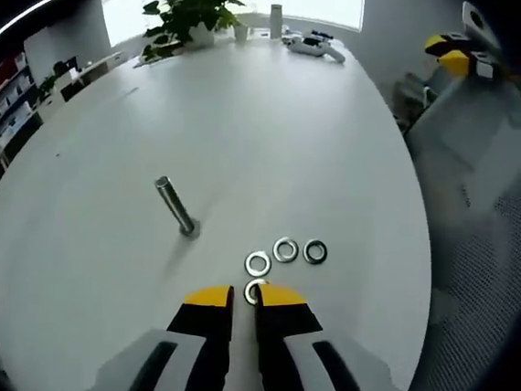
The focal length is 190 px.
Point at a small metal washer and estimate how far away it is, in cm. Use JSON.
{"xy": [256, 273], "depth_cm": 12.8}
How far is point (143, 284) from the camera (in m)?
0.126
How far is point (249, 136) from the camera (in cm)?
21.6
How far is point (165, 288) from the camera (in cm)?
12.5
